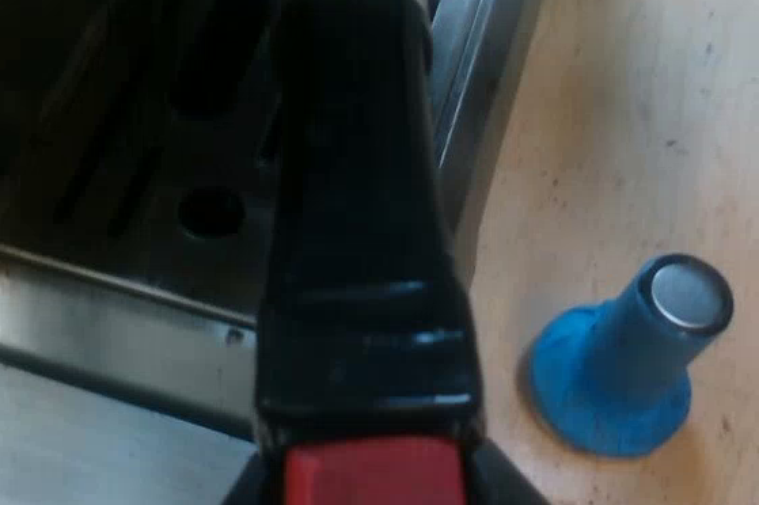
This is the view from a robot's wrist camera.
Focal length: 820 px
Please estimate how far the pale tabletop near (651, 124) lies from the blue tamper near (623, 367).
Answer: 5.2 in
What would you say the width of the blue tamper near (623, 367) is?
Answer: 1.7 in
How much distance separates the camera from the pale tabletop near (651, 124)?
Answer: 12.6 in
